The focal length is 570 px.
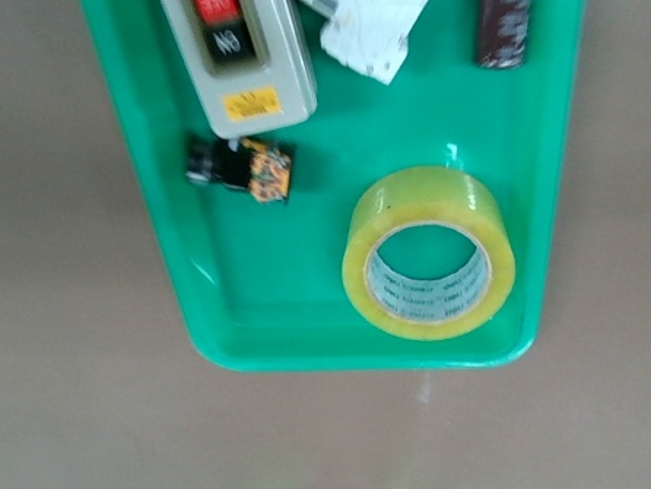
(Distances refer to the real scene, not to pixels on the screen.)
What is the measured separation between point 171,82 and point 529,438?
1.392 feet

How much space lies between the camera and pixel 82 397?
0.537 m

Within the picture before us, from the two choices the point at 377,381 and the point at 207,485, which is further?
the point at 207,485

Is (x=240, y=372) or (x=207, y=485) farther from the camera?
(x=207, y=485)

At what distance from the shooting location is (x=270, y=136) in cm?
37.6

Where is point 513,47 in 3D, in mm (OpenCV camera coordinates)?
(100, -105, 305)

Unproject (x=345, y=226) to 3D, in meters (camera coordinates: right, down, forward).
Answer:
(0.015, -0.012, 0.409)

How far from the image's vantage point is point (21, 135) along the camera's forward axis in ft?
1.296

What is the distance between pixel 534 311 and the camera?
1.307 feet

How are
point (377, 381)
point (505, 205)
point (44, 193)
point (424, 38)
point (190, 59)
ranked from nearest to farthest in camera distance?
point (190, 59), point (424, 38), point (505, 205), point (44, 193), point (377, 381)

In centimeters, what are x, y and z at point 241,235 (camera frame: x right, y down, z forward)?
(-6.1, -0.6, 42.1)

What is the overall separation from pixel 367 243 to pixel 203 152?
0.117 metres

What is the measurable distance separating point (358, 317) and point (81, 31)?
0.887 ft

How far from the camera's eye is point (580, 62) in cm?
33.0

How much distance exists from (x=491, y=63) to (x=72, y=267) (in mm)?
342

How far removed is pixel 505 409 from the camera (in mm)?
489

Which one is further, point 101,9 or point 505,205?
point 505,205

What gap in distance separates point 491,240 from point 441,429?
0.788ft

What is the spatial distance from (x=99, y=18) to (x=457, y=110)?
0.689 feet

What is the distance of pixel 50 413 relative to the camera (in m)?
0.556

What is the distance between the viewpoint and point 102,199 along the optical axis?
0.415 m

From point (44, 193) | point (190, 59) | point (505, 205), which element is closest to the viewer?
point (190, 59)

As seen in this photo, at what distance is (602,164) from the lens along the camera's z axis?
1.186 feet
